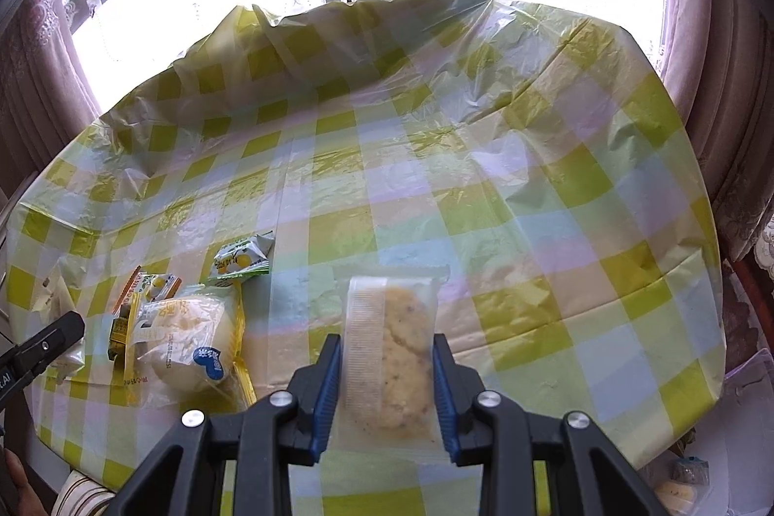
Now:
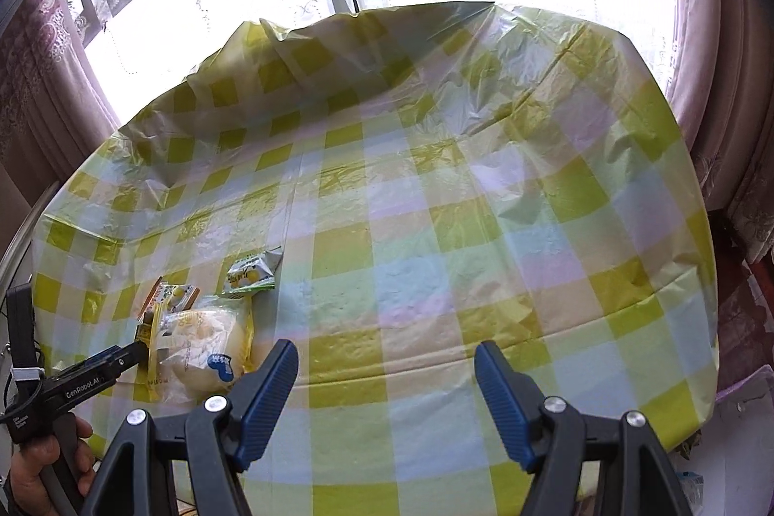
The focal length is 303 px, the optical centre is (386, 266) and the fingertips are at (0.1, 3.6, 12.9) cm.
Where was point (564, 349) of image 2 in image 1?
[584, 332]
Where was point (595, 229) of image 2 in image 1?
[602, 214]
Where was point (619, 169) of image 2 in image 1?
[622, 156]
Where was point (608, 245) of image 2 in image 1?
[616, 229]
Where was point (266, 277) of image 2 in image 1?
[259, 261]
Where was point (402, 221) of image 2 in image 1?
[405, 205]
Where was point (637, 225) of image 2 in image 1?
[643, 211]
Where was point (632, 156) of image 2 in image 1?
[635, 144]
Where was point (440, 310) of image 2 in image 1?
[454, 294]
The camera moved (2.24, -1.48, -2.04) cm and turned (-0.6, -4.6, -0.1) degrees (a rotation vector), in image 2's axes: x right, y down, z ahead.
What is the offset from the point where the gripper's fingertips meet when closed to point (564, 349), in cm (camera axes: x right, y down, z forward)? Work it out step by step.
In image 1: (584, 332)
Lens distortion: too large to triangulate
Estimated depth ≈ 17.6 cm
Right of the camera ≈ 12.2 cm
Down from the camera ≈ 5.7 cm
From the fingertips = (right, down, depth) − fingertips = (12.2, 5.7, 17.6) − (0.1, 3.6, 12.9) = (12.1, 2.1, 4.7) cm
Would the fingertips close on that exact spot? no
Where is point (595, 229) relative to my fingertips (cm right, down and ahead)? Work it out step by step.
In image 1: (602, 214)
Lens distortion: too large to triangulate
Estimated depth ≈ 21.6 cm
Right of the camera ≈ 18.2 cm
Down from the camera ≈ -3.1 cm
From the fingertips = (right, down, depth) − fingertips = (18.2, -3.1, 21.6) − (0.1, 3.6, 12.9) = (18.1, -6.7, 8.7) cm
Would the fingertips close on that exact spot? no
